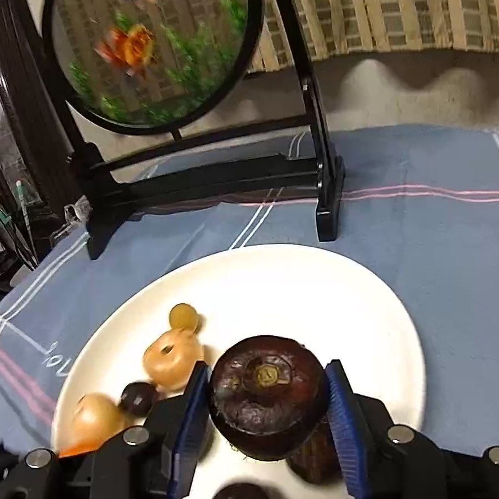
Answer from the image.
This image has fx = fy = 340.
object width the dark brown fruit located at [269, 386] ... 3.8 cm.
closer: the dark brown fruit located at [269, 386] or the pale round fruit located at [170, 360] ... The dark brown fruit.
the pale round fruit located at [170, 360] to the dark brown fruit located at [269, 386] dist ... 14.1 cm.
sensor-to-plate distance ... 25.3 cm.
